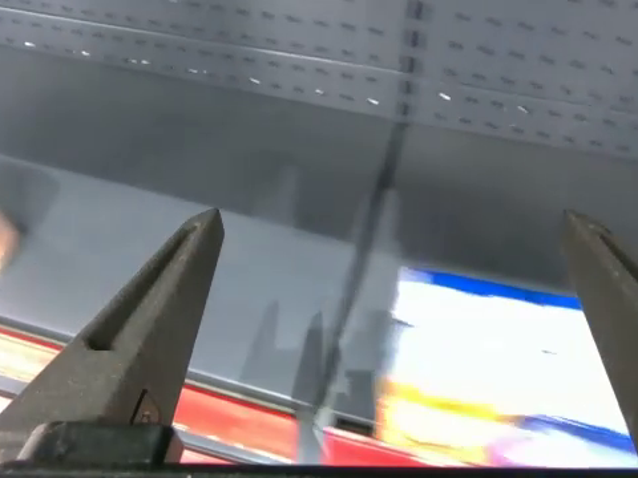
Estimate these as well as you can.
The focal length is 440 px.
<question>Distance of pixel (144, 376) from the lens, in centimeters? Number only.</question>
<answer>8</answer>
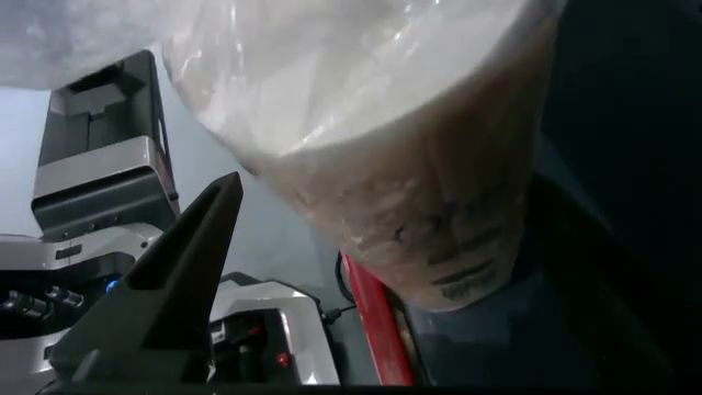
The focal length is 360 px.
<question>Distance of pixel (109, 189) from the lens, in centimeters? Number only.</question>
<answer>41</answer>
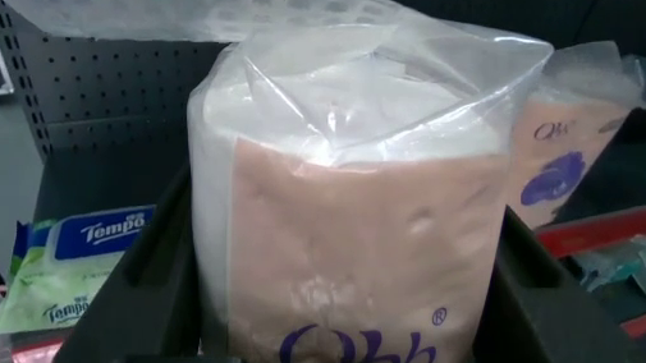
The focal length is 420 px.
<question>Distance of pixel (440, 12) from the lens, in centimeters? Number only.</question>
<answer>64</answer>
